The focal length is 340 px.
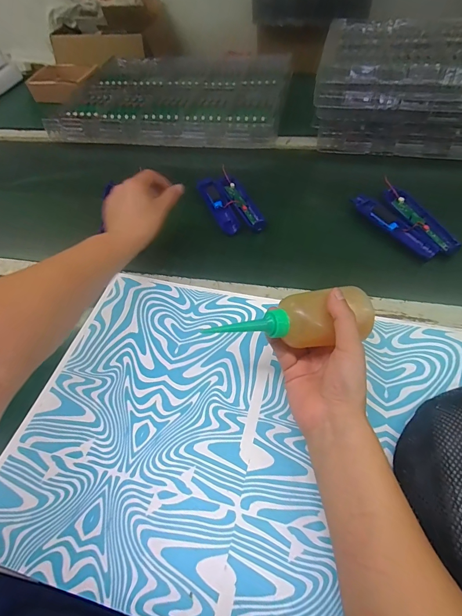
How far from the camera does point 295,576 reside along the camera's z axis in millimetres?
302

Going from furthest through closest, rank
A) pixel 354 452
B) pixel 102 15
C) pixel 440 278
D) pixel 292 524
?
pixel 102 15, pixel 440 278, pixel 292 524, pixel 354 452

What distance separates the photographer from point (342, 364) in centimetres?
31.6

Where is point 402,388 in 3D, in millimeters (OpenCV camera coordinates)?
(203, 96, 397)

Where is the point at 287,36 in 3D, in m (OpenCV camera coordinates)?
(0.276, -1.325, 1.644)

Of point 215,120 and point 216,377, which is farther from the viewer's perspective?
point 215,120

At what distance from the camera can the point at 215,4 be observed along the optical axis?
1.837 meters

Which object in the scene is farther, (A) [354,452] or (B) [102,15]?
(B) [102,15]

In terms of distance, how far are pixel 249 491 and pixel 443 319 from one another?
1.104 feet

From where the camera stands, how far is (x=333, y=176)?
79.0cm

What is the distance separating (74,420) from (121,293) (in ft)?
0.631

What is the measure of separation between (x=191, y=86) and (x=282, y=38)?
1.119m

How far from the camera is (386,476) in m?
0.279

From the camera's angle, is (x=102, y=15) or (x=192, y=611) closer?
(x=192, y=611)

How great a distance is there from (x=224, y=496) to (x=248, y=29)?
210.8 cm

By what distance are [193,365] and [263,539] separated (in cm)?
20.3

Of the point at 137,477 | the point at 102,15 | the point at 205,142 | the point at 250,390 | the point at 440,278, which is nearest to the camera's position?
the point at 137,477

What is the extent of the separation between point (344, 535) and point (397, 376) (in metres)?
0.203

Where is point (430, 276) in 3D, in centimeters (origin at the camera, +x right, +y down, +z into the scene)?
(62.4, -9.9, 105.4)

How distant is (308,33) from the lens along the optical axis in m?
1.628

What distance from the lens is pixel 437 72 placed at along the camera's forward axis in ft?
1.907

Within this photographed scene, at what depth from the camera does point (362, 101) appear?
0.639m

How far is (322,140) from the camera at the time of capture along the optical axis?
70.3 cm
